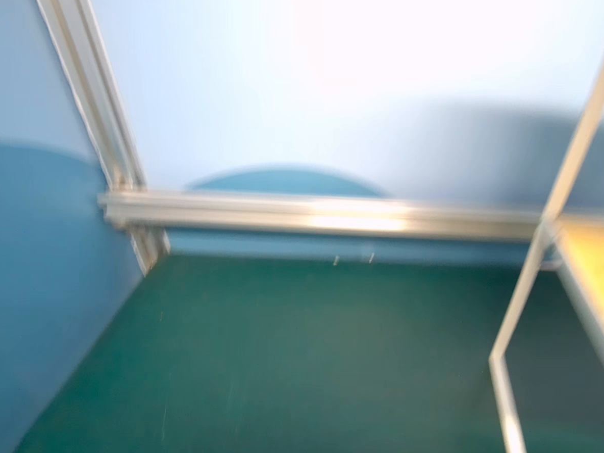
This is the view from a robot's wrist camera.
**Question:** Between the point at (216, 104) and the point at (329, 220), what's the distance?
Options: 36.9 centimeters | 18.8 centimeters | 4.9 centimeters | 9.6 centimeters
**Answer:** 18.8 centimeters

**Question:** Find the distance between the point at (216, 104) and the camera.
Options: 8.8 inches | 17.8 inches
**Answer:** 17.8 inches

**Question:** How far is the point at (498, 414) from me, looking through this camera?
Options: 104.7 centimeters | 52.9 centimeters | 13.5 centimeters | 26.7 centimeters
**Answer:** 26.7 centimeters

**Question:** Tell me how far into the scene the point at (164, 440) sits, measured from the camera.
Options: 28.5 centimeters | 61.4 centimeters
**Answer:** 28.5 centimeters

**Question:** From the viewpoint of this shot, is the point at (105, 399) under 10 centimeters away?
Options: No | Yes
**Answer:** No

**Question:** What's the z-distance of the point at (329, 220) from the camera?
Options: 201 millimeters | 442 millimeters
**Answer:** 442 millimeters

